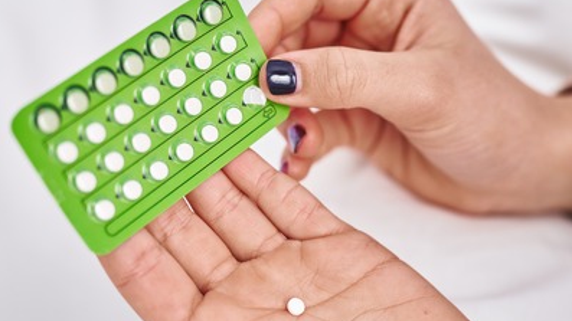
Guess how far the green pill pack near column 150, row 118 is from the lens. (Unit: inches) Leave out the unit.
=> 18.7
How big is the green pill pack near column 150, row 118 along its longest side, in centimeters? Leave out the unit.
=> 8.8
